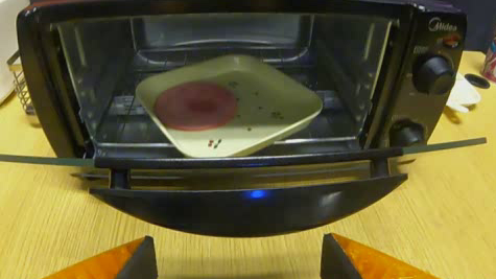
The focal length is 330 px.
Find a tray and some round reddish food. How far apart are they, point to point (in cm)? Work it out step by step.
Tray: at (280, 105), depth ≈ 28.6 cm
Round reddish food: at (196, 105), depth ≈ 28.6 cm
Difference across the image ≈ 7.2 cm
Depth difference = 28.6 - 28.6 = 0.0 cm
Straight-line distance = sqrt(difference across the image^2 + depth difference^2) = sqrt(7.2^2 + 0.0^2) = 7.2 cm
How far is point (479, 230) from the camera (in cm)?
23.2
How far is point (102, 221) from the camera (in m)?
0.244
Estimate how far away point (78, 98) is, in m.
0.232
